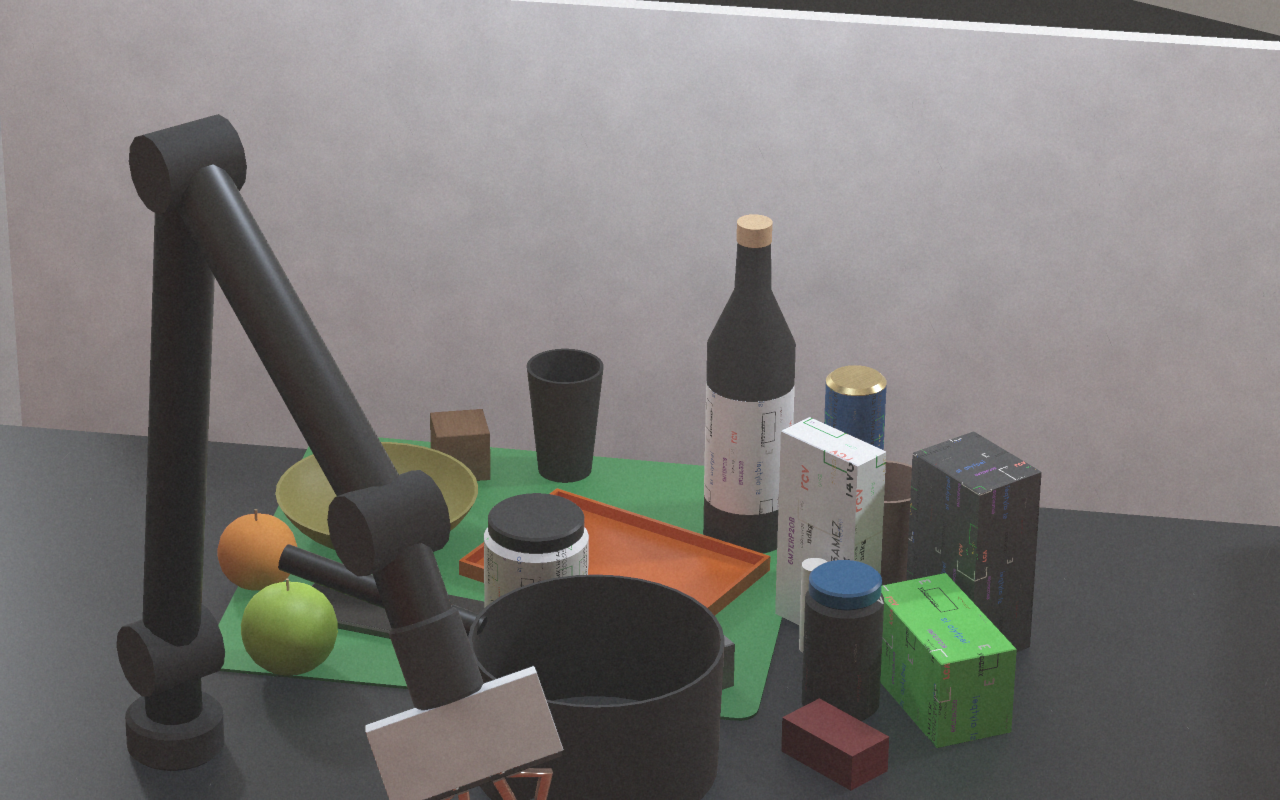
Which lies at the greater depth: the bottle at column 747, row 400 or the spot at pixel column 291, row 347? bottle at column 747, row 400
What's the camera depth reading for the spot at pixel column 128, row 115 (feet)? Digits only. 12.5
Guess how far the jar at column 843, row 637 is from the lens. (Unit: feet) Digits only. 10.3
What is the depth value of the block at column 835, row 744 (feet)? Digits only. 10.1
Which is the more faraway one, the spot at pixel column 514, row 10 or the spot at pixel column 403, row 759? spot at pixel column 514, row 10
